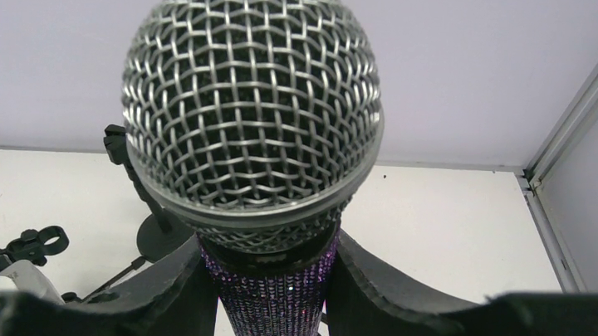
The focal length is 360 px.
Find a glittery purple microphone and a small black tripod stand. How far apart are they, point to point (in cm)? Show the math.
Glittery purple microphone: pixel (253, 108), depth ≈ 6.3 cm
Small black tripod stand: pixel (165, 232), depth ≈ 58.9 cm
Gap across the image ≈ 19.7 cm
Depth gap = 58.9 - 6.3 = 52.6 cm
Total distance = sqrt(gap across the image^2 + depth gap^2) = sqrt(19.7^2 + 52.6^2) = 56.2 cm
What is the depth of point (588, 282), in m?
0.505
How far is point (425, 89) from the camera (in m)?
0.571
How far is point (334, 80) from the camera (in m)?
0.065
